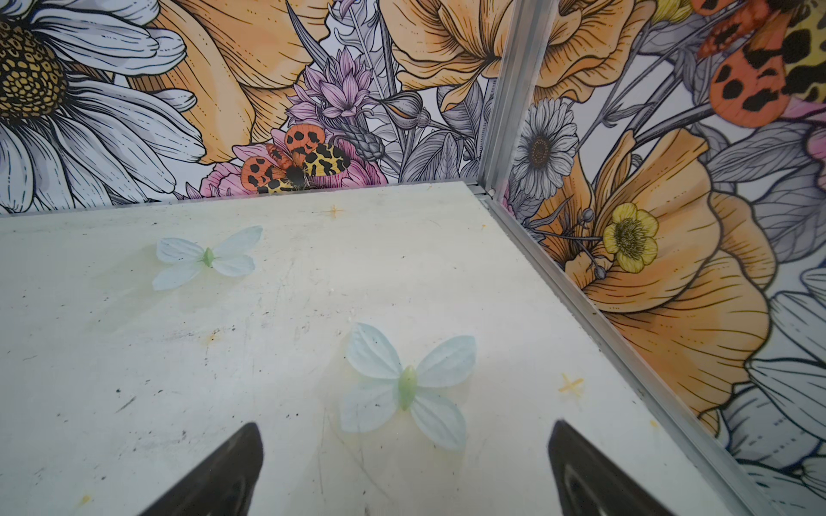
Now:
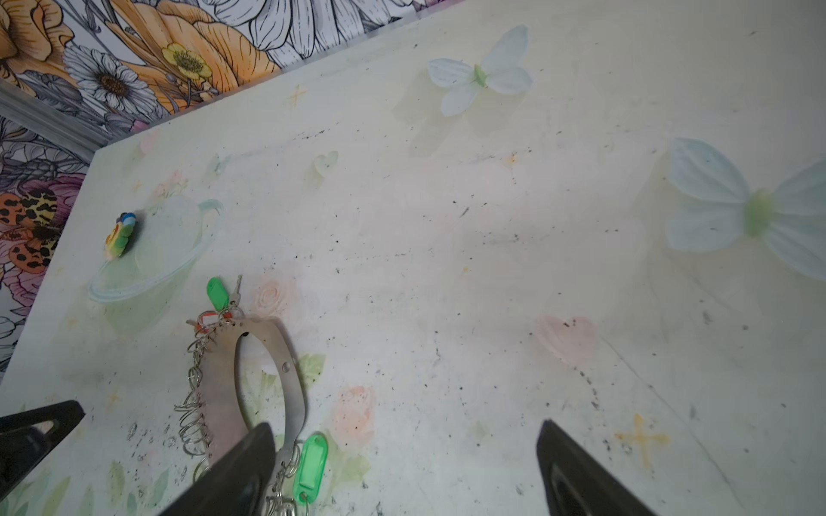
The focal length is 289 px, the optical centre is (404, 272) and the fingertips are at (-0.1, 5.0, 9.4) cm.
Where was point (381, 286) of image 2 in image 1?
out of view
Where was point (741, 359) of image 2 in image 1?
out of view
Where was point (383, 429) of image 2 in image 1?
out of view
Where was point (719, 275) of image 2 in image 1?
[380, 456]
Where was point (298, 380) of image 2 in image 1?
out of view
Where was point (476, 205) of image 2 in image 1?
[147, 393]
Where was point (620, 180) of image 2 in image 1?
[309, 359]
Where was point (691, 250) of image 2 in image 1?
[359, 430]
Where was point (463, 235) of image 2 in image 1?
[107, 440]
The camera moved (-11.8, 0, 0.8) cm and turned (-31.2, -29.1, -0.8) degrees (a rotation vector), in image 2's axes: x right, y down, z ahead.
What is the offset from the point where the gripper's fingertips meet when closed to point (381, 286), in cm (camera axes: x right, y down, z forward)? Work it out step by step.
In image 1: out of view, so can't triangulate
Estimated depth ≈ 26.8 cm
Right of the camera ≈ -2.1 cm
Down from the camera ≈ 1.1 cm
From the fingertips = (right, down, depth) - fingertips = (-2.1, 1.1, 26.8) - (-0.1, 5.0, 9.4) = (-2.0, -3.9, 17.4) cm
Between the fingers? no
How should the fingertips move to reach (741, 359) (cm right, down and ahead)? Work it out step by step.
In image 1: out of view, so can't triangulate
Estimated depth ≈ 16.9 cm
Right of the camera ≈ 19.7 cm
Down from the camera ≈ 4.7 cm
From the fingertips = (right, down, depth) - fingertips = (19.7, 4.7, 16.9) - (-0.1, 5.0, 9.4) = (19.8, -0.3, 7.5) cm
Between the fingers? no
